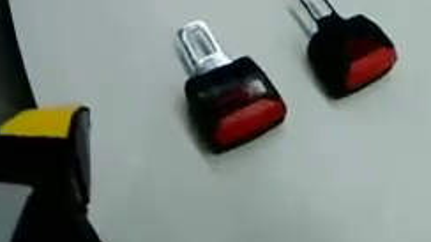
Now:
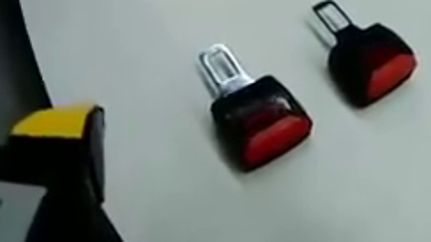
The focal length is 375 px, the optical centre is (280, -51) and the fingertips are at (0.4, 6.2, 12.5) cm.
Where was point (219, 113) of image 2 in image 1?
[193, 92]
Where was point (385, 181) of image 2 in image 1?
[358, 174]
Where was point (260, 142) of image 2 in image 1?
[232, 124]
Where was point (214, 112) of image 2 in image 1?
[188, 90]
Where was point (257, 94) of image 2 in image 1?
[233, 74]
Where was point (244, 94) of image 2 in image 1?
[220, 73]
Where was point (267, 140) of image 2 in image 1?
[240, 122]
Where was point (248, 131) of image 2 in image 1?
[220, 112]
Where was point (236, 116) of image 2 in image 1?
[210, 95]
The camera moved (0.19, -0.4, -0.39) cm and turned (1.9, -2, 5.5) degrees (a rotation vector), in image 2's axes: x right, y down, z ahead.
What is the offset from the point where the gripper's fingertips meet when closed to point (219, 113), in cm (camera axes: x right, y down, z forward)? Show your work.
Same point in image 1: (193, 92)
Lens distortion: too large to triangulate
Depth ≈ 20.5 cm
Right of the camera ≈ -3.6 cm
Down from the camera ≈ 9.7 cm
From the fingertips = (right, down, depth) - fingertips = (-3.6, 9.7, 20.5) - (0.4, 6.2, 12.5) = (-4.0, 3.5, 8.0) cm
Between the fingers? no
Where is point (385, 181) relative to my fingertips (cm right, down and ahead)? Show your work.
Same point in image 1: (358, 174)
Lens distortion: too large to triangulate
Depth ≈ 19.5 cm
Right of the camera ≈ 6.6 cm
Down from the camera ≈ 14.5 cm
From the fingertips = (right, down, depth) - fingertips = (6.6, 14.5, 19.5) - (0.4, 6.2, 12.5) = (6.2, 8.3, 7.0) cm
Between the fingers? no
